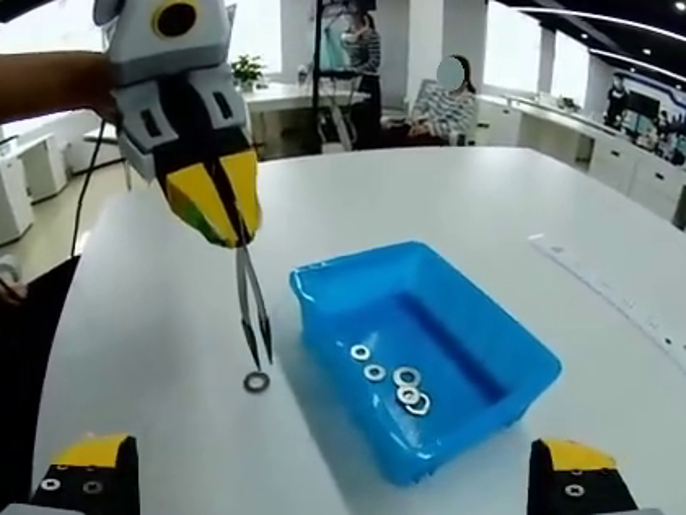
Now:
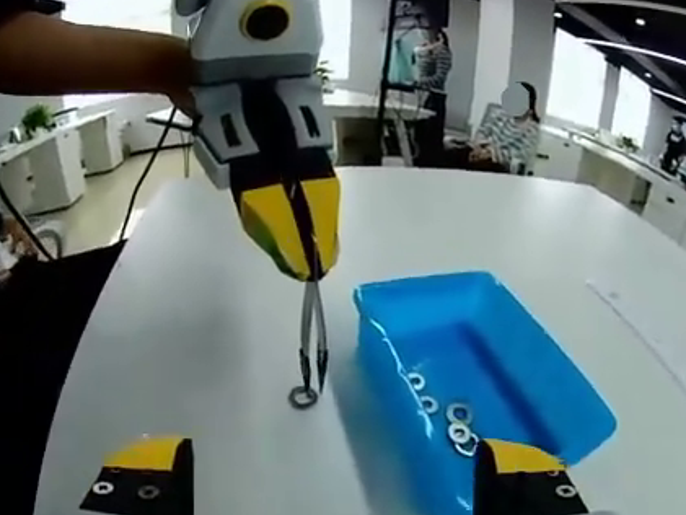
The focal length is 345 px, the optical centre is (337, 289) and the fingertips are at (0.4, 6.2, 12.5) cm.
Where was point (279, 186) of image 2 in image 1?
[199, 165]
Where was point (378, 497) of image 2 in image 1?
[338, 467]
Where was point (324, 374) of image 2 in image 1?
[270, 344]
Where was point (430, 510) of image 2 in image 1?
[389, 471]
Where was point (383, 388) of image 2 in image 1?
[331, 362]
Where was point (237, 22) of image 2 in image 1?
[149, 23]
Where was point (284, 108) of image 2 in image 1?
[198, 96]
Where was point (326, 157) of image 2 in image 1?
[241, 134]
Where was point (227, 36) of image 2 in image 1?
[140, 37]
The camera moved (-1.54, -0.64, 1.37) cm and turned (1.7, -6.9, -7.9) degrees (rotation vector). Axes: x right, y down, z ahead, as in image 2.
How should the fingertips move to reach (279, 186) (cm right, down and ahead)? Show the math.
Same point in image 1: (199, 165)
Lens distortion: too large to triangulate
Depth ~ 15.7 cm
Right of the camera ~ -2.7 cm
Down from the camera ~ -4.9 cm
From the fingertips = (right, down, depth) - fingertips = (-2.7, -4.9, 15.7) - (0.4, 6.2, 12.5) = (-3.1, -11.1, 3.2) cm
Is that point where the fingertips would close? no
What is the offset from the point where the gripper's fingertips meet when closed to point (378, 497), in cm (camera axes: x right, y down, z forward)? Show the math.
Same point in image 1: (338, 467)
Lens distortion: too large to triangulate
Depth ~ 16.8 cm
Right of the camera ~ 2.3 cm
Down from the camera ~ 11.8 cm
From the fingertips = (right, down, depth) - fingertips = (2.3, 11.8, 16.8) - (0.4, 6.2, 12.5) = (1.9, 5.6, 4.3) cm
Is that point where the fingertips would close? no
